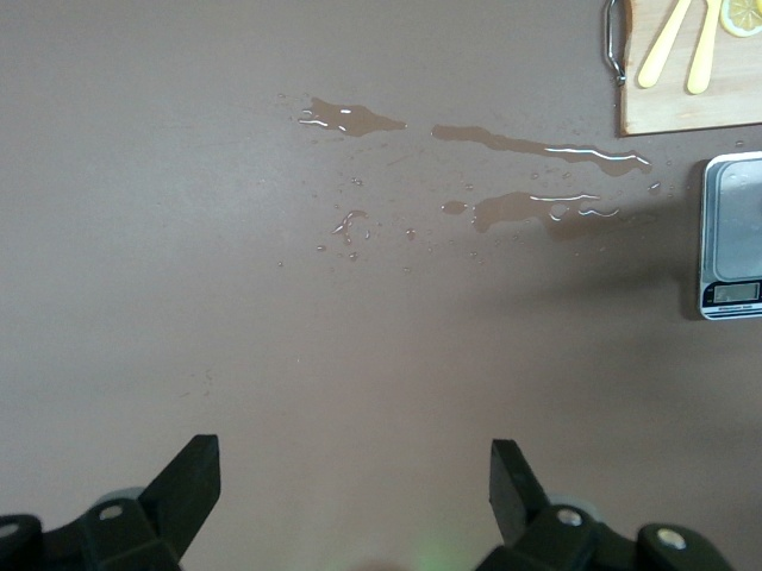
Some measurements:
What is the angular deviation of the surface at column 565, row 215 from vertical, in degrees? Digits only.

90

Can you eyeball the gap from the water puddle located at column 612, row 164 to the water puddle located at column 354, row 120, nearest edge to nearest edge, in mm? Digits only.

33

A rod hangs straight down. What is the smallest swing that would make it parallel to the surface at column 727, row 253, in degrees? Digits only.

87

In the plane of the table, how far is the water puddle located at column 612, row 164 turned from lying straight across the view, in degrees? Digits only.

8

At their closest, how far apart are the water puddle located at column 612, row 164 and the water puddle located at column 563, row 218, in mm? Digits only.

27

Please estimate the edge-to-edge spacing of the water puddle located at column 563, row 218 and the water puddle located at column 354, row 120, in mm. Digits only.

131

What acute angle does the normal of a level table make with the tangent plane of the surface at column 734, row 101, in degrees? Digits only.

86

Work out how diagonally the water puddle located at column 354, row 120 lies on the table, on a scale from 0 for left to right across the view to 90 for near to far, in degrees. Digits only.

13

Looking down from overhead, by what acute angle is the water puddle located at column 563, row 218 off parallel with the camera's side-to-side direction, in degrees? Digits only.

2

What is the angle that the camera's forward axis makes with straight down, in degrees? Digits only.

11

